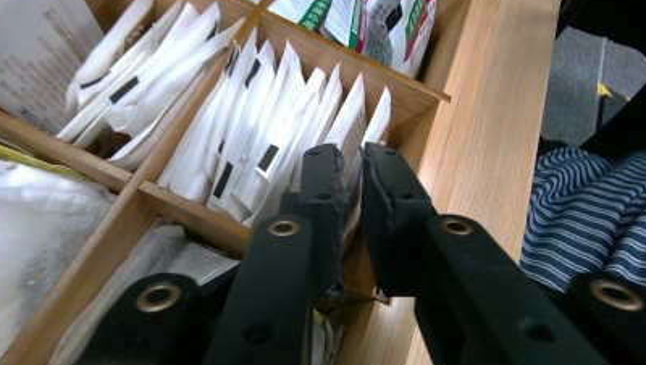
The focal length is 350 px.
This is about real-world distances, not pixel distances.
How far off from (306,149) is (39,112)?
98mm

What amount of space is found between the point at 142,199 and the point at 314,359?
6.3cm

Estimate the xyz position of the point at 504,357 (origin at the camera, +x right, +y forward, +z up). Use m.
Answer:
(0.022, 0.042, -0.021)

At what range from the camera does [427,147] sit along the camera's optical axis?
0.357 feet

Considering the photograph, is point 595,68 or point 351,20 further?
point 595,68

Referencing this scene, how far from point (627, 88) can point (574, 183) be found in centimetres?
138.0

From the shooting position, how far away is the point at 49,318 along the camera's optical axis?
0.259 ft

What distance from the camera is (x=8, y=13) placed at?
0.105 meters

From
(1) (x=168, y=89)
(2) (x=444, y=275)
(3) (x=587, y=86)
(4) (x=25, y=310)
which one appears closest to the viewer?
(2) (x=444, y=275)

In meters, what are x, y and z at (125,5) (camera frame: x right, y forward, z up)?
(-0.074, 0.130, 0.066)

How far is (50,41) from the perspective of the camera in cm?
12.0

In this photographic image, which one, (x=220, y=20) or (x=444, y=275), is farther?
(x=220, y=20)

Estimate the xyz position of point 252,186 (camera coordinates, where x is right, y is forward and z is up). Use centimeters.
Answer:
(-2.0, 9.8, -0.1)

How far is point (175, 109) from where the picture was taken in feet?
0.333

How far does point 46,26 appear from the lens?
0.117m

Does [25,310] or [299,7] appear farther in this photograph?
[299,7]

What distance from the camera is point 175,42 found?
0.112m

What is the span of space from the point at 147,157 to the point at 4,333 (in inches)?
2.02

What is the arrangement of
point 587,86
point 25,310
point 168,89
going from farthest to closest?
point 587,86 > point 168,89 > point 25,310

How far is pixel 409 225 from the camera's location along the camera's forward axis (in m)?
0.069

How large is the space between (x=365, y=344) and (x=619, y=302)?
0.052 m

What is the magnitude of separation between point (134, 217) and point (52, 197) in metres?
0.020

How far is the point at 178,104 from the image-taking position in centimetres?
10.2
